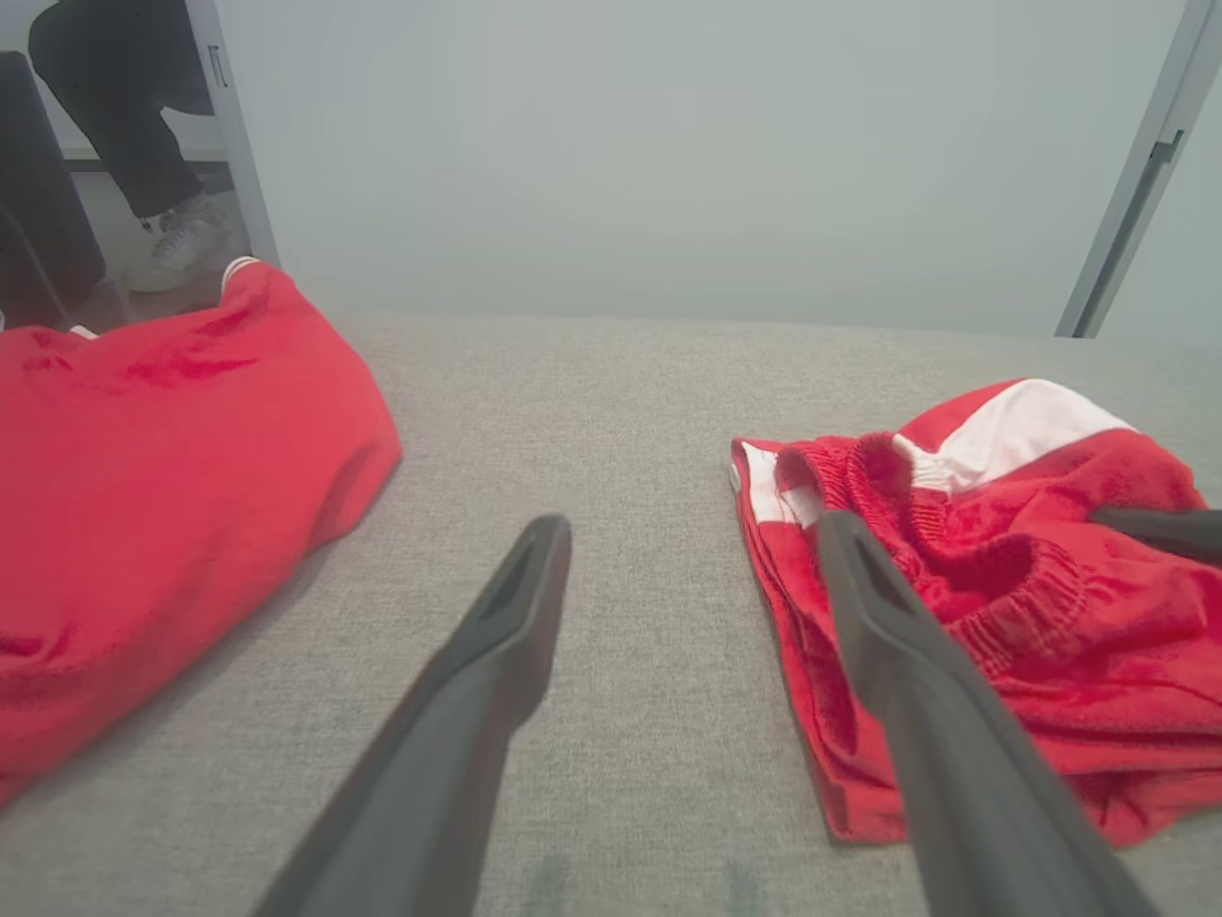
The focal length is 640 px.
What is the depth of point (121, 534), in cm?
17.8
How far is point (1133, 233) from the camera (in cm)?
76.0
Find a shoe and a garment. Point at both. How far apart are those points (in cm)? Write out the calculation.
Shoe: at (192, 250), depth ≈ 135.4 cm
Garment: at (1148, 660), depth ≈ 16.8 cm
Gap in the image plane ≈ 132.0 cm
Depth gap = 135.4 - 16.8 = 118.6 cm
Total distance = √(gap in the image plane² + depth gap²) = √(132.0² + 118.6²) = 177.5 cm
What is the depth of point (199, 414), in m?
0.229
